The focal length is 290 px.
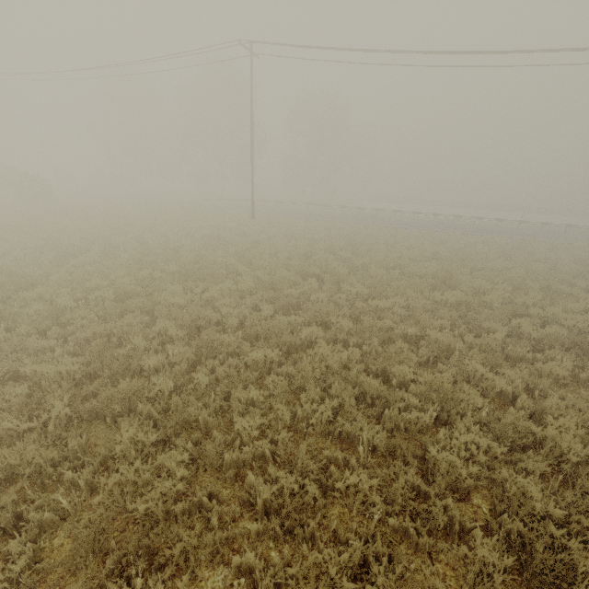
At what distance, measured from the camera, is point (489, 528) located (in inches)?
147

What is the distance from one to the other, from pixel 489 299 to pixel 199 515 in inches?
418

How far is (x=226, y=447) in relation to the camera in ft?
15.5

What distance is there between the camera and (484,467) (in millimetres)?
4445

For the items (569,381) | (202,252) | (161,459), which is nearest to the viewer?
(161,459)

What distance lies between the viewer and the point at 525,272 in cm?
1416

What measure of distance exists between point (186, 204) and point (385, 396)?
1307 inches

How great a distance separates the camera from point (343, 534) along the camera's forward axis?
11.4ft

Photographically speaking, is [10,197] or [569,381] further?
[10,197]

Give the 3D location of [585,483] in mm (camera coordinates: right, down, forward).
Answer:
(3811, 2475, 3854)

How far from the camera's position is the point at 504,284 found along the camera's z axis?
11.4m

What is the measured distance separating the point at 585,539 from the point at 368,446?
2.55m

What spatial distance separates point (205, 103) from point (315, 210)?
79.2ft

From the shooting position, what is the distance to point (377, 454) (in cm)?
465

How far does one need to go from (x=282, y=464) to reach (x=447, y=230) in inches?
917

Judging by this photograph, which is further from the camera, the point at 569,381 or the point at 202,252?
the point at 202,252

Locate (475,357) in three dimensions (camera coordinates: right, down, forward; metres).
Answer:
(4.06, 1.42, 6.61)

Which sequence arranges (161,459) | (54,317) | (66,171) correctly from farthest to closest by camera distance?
(66,171)
(54,317)
(161,459)

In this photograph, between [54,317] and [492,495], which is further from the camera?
[54,317]

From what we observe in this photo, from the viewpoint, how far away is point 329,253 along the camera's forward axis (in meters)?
15.8

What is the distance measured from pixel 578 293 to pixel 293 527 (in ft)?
47.2
